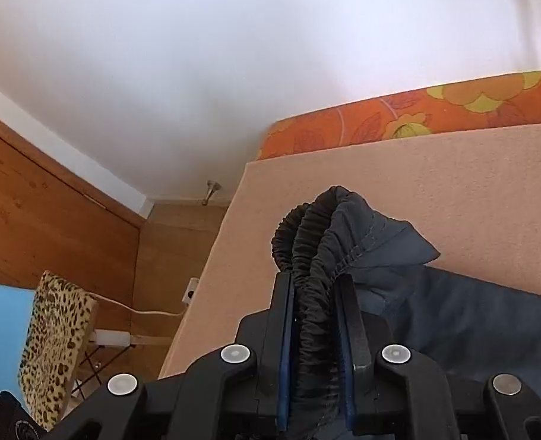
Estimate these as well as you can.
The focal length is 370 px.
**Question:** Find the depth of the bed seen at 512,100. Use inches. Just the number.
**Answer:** 12.4

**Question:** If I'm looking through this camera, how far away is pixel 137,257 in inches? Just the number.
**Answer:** 55.7

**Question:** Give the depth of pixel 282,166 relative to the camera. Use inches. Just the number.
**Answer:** 21.1

